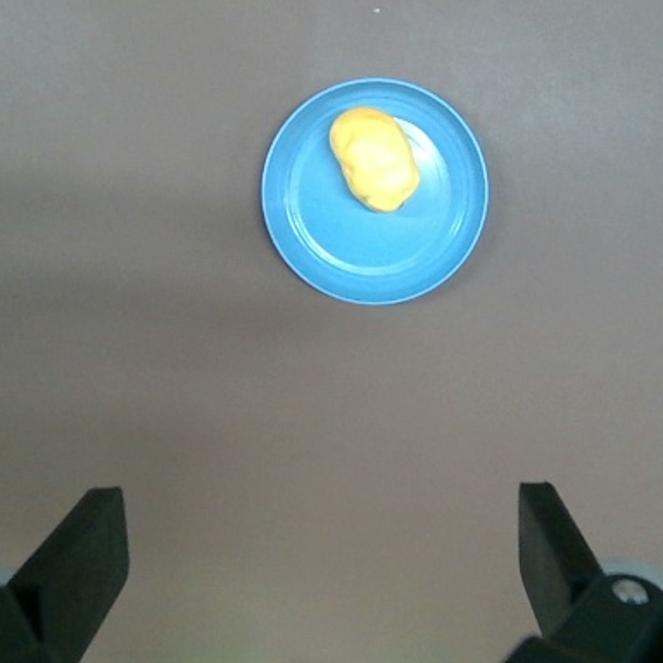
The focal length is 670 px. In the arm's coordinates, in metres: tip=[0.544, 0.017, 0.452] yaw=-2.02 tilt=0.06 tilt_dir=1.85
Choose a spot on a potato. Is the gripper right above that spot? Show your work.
Potato: pixel (375, 157)
Going straight down, the gripper lands at: (371, 242)
Gap right in the image ≈ 0.005 m
Gap up in the image ≈ 0.077 m
Image right, in the arm's axes = (cos(yaw), sin(yaw)) = (cos(-2.02), sin(-2.02)) = (-0.434, -0.901)
Image up, in the arm's axes = (-sin(yaw), cos(yaw)) = (0.901, -0.434)
Move = gap right × image right + gap up × image up = 0.005 × (-0.434, -0.901) + 0.077 × (0.901, -0.434) = (0.067, -0.038) m
Goal = tip + move = (0.544, 0.017) + (0.067, -0.038) = (0.611, -0.021) m
Length of the move = √(0.067² + (-0.038)²) = 0.077 m
Lined up (within 0.02 m)? 0.077 ≥ 0.02, so no
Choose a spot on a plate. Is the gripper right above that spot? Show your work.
Plate: pixel (396, 252)
Going straight down, the gripper lands at: (371, 242)
Gap right in the image ≈ 0.021 m
Gap up in the image ≈ -0.010 m
Image right, in the arm's axes = (cos(yaw), sin(yaw)) = (cos(-2.02), sin(-2.02)) = (-0.434, -0.901)
Image up, in the arm's axes = (-sin(yaw), cos(yaw)) = (0.901, -0.434)
Move = gap right × image right + gap up × image up = 0.021 × (-0.434, -0.901) + (-0.010) × (0.901, -0.434) = (-0.018, -0.015) m
Goal = tip + move = (0.544, 0.017) + (-0.018, -0.015) = (0.526, 0.002) m
Length of the move = √((-0.018)² + (-0.015)²) = 0.023 m
Lined up (within 0.02 m)? 0.023 ≥ 0.02, so no
